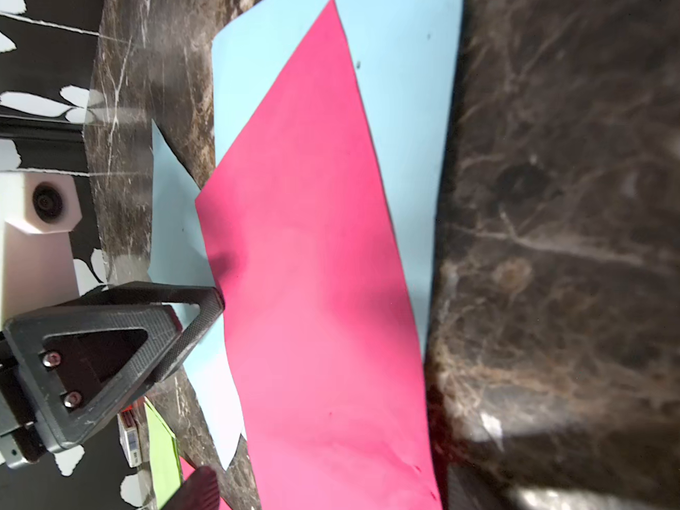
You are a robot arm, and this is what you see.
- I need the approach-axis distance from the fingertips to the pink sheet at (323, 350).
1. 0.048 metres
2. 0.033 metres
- 1.
